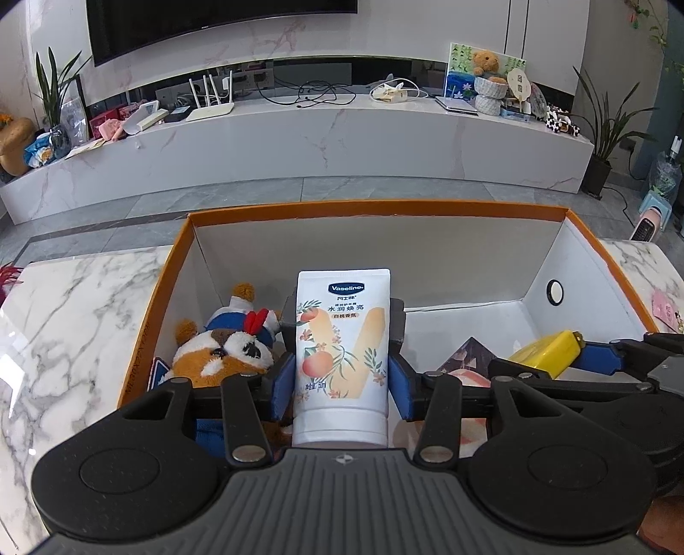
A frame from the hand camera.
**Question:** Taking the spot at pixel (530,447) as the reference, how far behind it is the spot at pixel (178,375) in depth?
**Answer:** 7.5 cm

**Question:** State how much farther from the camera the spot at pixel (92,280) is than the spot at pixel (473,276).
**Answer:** 5.8 cm

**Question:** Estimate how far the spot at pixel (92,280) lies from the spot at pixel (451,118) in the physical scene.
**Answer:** 126.2 cm

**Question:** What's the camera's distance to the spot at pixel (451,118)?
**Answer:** 109.1 cm

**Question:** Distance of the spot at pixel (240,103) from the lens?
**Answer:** 114.6 cm

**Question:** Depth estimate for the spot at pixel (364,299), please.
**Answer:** 16.9 cm

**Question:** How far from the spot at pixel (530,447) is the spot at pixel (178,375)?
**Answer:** 14.1 cm

